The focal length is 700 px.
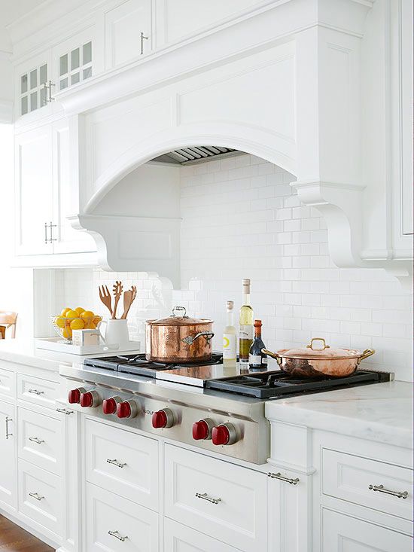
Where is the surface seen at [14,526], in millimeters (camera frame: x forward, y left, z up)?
(3996, 1095, -1427)

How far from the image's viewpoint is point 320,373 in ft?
8.50

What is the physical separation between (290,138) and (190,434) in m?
1.12

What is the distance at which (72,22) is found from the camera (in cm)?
394

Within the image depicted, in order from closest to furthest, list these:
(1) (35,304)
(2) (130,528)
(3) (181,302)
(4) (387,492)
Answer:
(4) (387,492) < (2) (130,528) < (3) (181,302) < (1) (35,304)

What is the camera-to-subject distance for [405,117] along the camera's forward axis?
2.34m

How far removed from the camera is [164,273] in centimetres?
381

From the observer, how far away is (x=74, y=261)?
3.93 m

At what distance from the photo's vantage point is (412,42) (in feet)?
7.63

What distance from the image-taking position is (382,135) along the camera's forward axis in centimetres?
241

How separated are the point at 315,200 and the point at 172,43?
957 millimetres

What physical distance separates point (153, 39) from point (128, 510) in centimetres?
213

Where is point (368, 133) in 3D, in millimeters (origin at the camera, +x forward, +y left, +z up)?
(2447, -563, 496)

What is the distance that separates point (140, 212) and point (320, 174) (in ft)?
5.14

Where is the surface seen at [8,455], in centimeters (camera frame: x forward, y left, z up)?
(407, 115, -104)

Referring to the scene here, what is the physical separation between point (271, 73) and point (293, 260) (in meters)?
0.93

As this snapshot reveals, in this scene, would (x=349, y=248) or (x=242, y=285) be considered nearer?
(x=349, y=248)

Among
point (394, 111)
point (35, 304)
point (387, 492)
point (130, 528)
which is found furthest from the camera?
point (35, 304)

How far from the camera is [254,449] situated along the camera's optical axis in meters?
2.31

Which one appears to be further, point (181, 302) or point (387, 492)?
point (181, 302)

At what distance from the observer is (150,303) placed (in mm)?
4047

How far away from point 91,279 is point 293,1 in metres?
2.64

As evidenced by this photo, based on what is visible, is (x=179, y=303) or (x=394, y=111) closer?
(x=394, y=111)
